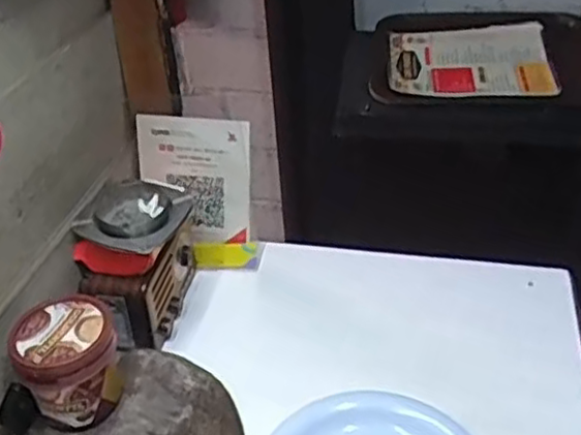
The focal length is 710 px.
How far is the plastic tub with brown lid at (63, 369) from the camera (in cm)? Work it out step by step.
Edge pixels: (74, 294), (73, 429)
Real size ≈ 12.8 cm
Size in pixels = √((74 − 73)² + (429 − 294)²) = 135 px
Depth = focal length × real size / size in pixels = 710 × 12.8 / 135 = 67.3 cm
